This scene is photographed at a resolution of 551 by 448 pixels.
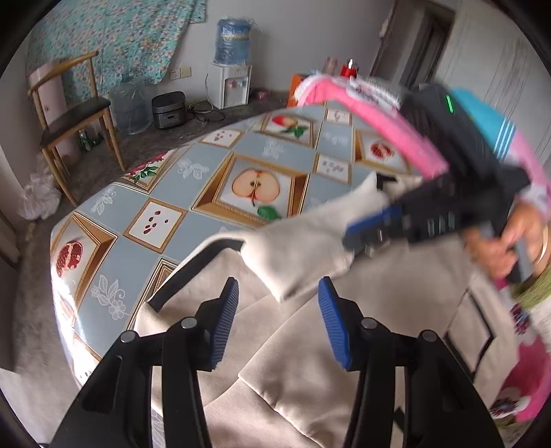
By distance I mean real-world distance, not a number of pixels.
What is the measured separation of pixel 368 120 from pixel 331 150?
231mm

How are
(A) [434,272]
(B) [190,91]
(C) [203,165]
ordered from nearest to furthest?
(A) [434,272] < (C) [203,165] < (B) [190,91]

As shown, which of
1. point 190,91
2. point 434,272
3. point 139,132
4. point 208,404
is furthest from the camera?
point 190,91

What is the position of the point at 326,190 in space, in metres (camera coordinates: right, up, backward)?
(0.078, 0.064, -0.313)

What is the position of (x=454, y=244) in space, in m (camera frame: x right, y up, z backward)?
(0.299, -0.021, -0.260)

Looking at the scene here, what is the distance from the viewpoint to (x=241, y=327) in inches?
6.68

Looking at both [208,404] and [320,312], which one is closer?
[208,404]

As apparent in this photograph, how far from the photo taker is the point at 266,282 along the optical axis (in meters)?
0.188

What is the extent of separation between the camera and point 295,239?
204 millimetres

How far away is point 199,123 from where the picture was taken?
1243mm

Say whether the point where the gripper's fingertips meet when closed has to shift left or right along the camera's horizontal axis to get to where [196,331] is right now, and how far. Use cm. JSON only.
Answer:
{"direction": "left", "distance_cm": 3.1}

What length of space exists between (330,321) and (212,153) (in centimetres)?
31.6

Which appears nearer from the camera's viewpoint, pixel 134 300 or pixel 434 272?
pixel 134 300

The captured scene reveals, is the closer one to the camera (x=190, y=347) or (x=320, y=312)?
(x=190, y=347)

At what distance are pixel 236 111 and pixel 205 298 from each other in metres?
1.575

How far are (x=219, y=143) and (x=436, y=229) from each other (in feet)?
1.133

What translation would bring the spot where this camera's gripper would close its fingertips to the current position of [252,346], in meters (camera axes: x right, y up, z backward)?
(-0.019, -0.062, -0.031)

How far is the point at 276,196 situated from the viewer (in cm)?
29.0

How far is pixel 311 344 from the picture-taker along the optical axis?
6.71 inches

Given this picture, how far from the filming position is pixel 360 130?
0.426 metres

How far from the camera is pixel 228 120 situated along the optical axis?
4.309 feet

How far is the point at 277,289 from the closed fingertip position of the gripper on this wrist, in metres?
0.056

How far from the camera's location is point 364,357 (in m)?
0.063

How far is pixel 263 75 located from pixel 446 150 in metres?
1.974

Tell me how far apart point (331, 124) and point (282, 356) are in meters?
0.468

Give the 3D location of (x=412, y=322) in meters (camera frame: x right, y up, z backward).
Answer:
(0.159, -0.105, -0.192)

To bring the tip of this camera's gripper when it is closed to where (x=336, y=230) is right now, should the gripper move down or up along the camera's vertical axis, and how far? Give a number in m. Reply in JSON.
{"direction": "up", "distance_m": 0.037}
